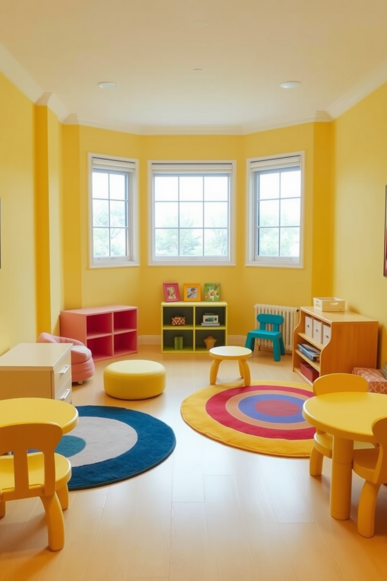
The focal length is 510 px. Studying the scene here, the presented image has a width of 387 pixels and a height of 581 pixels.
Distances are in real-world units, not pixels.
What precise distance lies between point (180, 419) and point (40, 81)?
10.8ft

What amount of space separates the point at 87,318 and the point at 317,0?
14.3 feet

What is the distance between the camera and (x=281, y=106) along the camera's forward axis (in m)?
5.56

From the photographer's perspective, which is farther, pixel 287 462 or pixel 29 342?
pixel 29 342

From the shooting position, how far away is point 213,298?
22.0ft

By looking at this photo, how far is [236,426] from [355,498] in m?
1.18

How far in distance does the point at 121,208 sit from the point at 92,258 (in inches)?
32.9

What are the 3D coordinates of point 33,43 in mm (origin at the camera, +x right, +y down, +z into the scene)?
(-1196, -1845, 3801)

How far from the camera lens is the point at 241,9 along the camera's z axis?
327cm

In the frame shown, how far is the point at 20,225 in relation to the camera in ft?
15.0

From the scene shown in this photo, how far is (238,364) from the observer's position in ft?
17.2

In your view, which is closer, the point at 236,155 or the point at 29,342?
the point at 29,342

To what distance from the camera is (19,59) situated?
4.12 metres

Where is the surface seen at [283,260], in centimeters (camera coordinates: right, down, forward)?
(113, -38, 637)

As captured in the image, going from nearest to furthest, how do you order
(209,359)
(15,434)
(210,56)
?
(15,434)
(210,56)
(209,359)

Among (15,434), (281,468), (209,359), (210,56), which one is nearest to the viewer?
(15,434)

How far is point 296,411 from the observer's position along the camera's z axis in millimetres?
4246

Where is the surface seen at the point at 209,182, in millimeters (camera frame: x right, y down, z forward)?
(210, -1438, 6742)

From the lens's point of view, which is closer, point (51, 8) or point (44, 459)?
point (44, 459)

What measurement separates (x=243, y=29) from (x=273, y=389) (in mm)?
3090

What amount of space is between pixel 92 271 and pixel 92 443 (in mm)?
3040

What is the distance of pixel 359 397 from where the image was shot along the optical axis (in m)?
3.02

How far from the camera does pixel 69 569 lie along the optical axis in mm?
2268
